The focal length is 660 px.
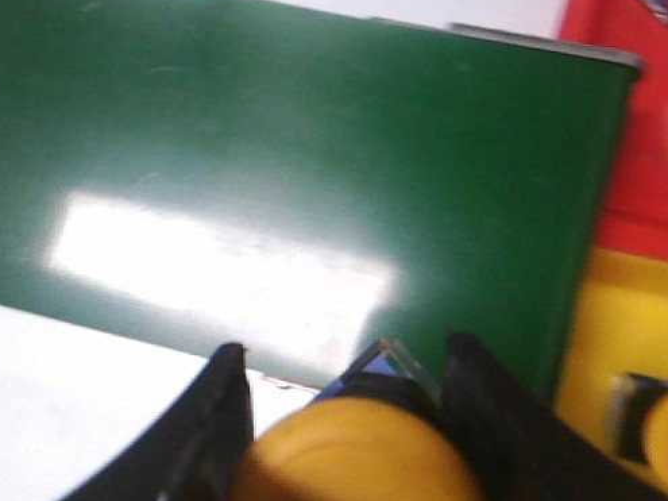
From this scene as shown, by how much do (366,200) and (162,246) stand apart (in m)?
0.085

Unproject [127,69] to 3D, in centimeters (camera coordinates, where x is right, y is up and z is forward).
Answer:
(-8.7, 7.7, 28.0)

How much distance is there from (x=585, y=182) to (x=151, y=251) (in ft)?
0.566

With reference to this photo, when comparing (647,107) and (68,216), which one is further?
(647,107)

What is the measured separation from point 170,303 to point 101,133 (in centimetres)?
7.8

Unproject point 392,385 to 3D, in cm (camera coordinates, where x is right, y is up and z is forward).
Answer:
(1.0, -2.4, 12.1)

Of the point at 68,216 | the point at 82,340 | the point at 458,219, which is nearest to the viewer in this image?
the point at 458,219

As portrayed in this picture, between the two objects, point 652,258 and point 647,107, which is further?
point 647,107

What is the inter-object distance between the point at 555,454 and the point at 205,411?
0.044 m

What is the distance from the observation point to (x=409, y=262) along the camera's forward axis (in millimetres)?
258

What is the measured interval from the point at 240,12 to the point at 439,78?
0.088 meters

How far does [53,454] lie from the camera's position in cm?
34.1

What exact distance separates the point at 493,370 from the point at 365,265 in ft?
0.532

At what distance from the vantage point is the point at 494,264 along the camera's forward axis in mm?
254

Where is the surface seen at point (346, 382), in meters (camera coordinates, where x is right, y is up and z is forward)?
(0.002, -0.025, 0.128)

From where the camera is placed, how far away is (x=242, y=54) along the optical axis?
0.899 ft

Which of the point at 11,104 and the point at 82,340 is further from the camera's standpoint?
the point at 82,340

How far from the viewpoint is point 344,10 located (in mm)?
341

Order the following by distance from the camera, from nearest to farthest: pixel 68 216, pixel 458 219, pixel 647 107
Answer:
1. pixel 458 219
2. pixel 68 216
3. pixel 647 107

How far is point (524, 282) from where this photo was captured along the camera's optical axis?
9.91 inches

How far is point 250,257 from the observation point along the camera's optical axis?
10.49 inches

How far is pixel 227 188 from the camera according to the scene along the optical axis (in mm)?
270

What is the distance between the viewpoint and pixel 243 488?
0.297 ft
